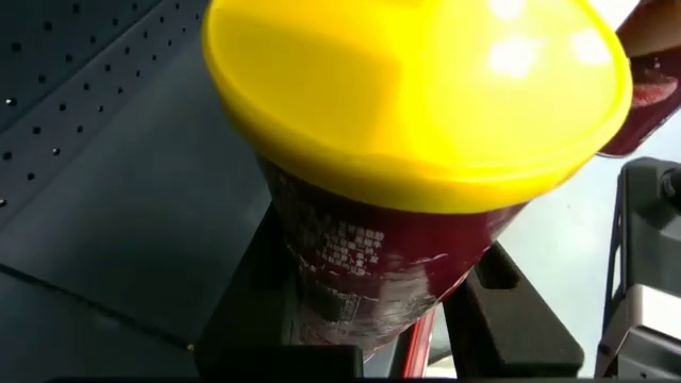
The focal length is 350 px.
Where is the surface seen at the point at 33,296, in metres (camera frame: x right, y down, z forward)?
(-0.199, 0.063, 0.229)

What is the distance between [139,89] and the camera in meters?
0.33

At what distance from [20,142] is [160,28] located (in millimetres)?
164

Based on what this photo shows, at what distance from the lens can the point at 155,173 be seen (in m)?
0.28

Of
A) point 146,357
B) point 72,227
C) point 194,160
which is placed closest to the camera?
point 146,357

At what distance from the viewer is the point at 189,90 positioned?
0.34 metres

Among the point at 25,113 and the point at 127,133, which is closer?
the point at 25,113

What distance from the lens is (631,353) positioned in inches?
14.86

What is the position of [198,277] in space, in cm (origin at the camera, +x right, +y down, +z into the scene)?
(-9.9, 5.5, 24.5)

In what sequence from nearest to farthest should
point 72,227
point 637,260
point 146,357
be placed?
point 146,357, point 72,227, point 637,260

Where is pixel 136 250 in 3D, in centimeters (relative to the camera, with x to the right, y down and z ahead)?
(-14.5, 3.7, 25.0)

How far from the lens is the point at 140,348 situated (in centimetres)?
22.0

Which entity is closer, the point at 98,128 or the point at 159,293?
the point at 159,293

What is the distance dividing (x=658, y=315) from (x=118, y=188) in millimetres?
527

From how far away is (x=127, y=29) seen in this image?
0.30 m

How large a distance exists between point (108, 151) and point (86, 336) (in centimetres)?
14.8

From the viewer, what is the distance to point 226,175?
0.29 m

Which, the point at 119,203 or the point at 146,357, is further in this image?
the point at 119,203

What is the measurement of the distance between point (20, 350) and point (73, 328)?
27mm

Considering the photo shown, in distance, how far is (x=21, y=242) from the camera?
0.25m

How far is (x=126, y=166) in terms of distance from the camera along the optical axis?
28.5 cm

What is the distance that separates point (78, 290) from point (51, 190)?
88 millimetres
